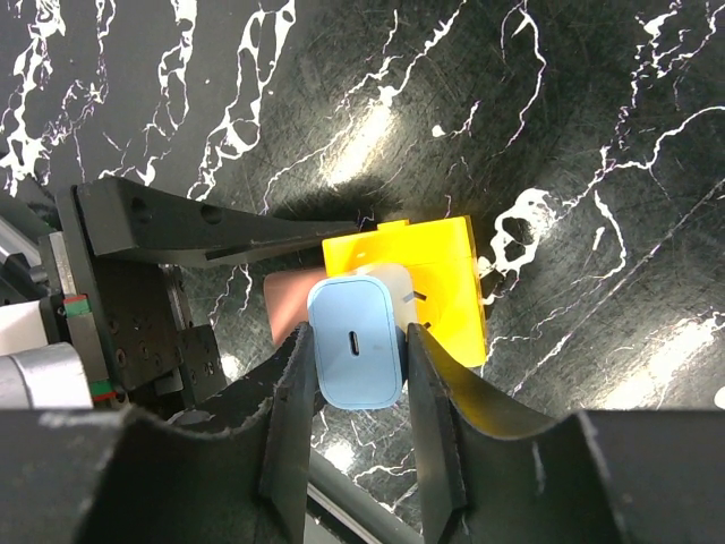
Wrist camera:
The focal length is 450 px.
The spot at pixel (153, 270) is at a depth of 0.161 m.
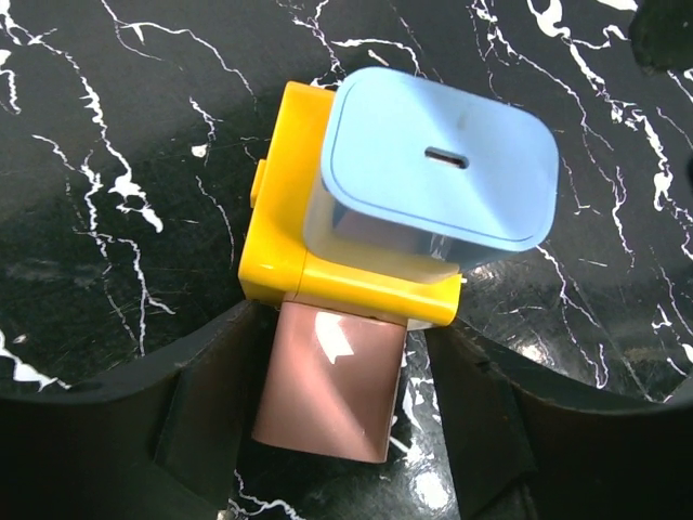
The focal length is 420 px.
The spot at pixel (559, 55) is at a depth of 0.212 m.
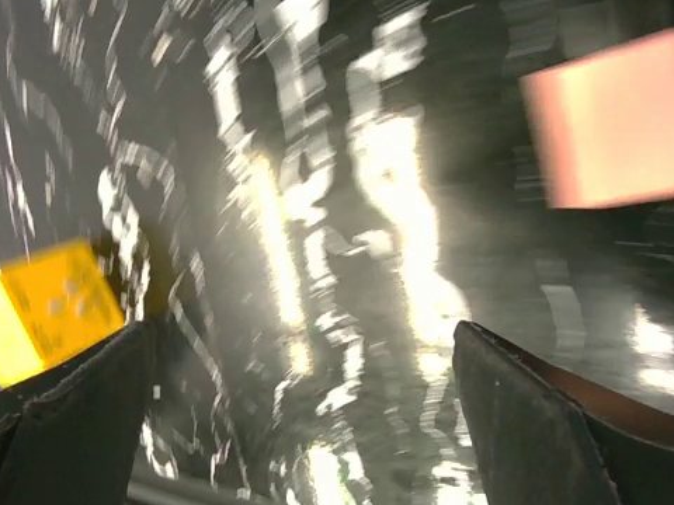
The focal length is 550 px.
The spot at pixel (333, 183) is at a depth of 0.233 m.
